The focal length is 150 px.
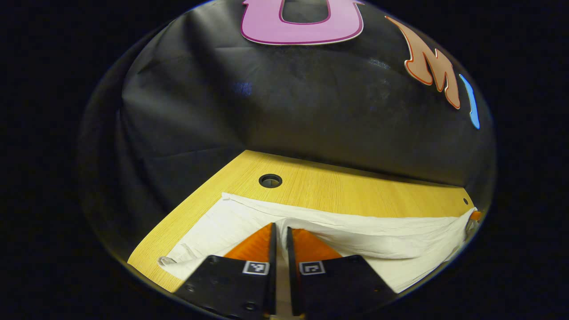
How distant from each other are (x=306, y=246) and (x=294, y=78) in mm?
310

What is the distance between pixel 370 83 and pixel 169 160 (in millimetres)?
521

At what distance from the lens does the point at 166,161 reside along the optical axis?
0.29 meters

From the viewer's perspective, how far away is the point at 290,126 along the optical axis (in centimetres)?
32.3

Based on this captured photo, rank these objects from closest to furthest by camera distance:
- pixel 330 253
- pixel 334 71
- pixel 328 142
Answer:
pixel 330 253
pixel 334 71
pixel 328 142

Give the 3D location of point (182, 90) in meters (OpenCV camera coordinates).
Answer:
(-0.242, -0.197, 0.233)

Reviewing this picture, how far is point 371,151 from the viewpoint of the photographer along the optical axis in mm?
298

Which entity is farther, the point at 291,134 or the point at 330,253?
the point at 291,134

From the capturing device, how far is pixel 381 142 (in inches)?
10.92

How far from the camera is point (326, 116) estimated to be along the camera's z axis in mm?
284

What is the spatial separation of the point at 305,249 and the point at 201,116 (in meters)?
0.37

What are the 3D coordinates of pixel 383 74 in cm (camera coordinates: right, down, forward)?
(20.6, -20.6, 18.3)

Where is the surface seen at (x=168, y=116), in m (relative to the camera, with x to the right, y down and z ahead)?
(-0.276, -0.124, 0.239)

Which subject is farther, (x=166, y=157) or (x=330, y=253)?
(x=166, y=157)

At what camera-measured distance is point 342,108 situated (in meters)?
0.26

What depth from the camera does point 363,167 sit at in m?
0.33

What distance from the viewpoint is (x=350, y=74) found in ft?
0.69

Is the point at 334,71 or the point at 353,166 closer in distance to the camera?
the point at 334,71

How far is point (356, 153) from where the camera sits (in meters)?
0.32

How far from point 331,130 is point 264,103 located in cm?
16.8

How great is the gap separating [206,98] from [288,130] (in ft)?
0.75

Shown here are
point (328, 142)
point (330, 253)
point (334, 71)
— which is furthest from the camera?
point (328, 142)

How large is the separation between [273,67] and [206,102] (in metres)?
0.18
